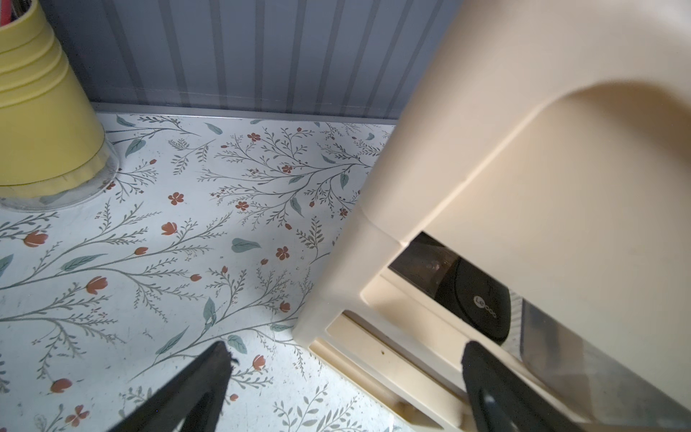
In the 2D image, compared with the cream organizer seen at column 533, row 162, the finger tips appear lower.
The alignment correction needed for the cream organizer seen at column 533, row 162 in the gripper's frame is 5.0 cm right and 7.1 cm up.
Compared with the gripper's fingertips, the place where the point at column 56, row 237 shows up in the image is higher.
